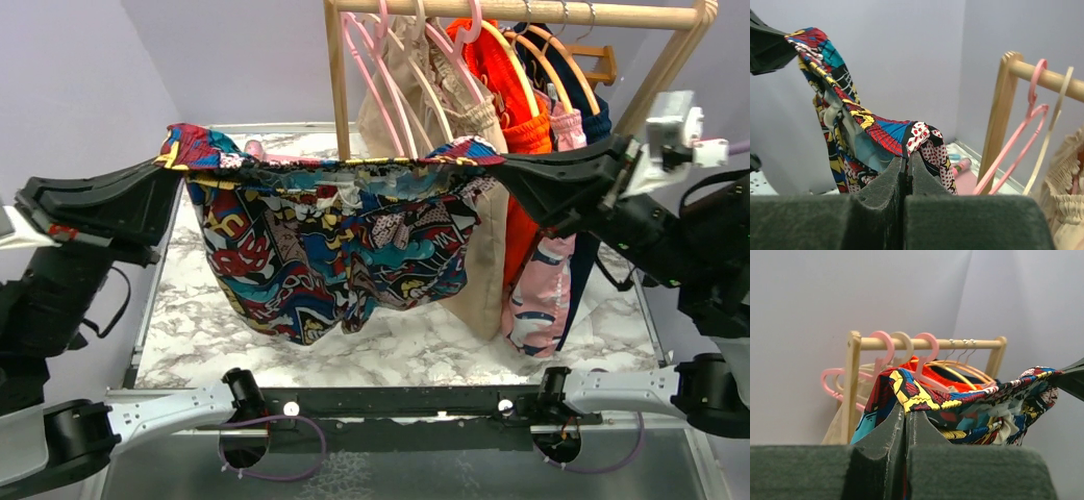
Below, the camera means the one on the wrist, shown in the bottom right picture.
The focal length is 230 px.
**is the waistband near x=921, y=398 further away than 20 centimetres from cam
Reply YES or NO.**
NO

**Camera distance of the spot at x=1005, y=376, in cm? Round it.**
approx. 98 centimetres

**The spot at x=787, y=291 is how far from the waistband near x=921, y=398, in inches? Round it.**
approx. 27 inches

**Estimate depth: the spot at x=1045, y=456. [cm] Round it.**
approx. 89 centimetres

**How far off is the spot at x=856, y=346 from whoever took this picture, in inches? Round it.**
approx. 19 inches

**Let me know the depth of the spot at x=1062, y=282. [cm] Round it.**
approx. 78 centimetres

